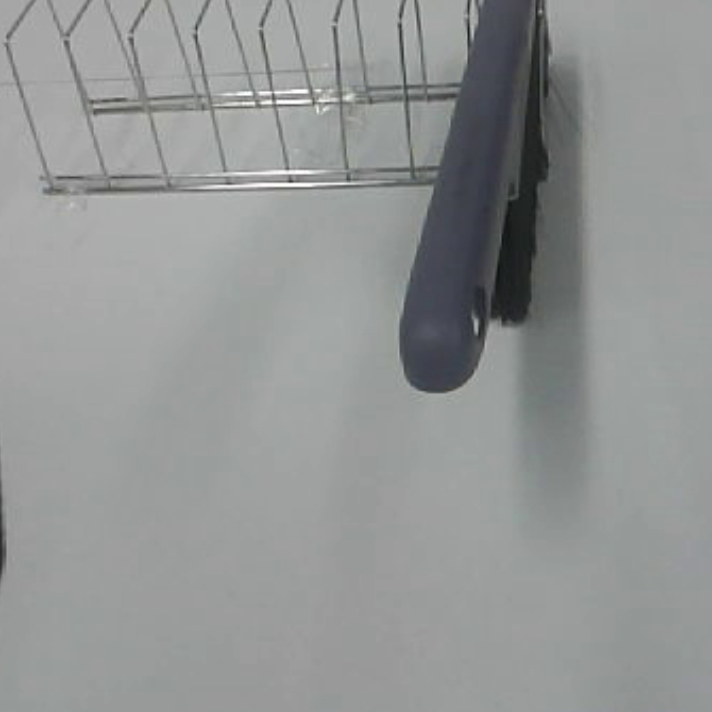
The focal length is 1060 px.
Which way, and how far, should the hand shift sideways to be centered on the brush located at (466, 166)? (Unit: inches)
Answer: 1.7 in right or so.
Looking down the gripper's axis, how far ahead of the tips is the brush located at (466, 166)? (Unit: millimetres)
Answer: That'd be 302 mm.
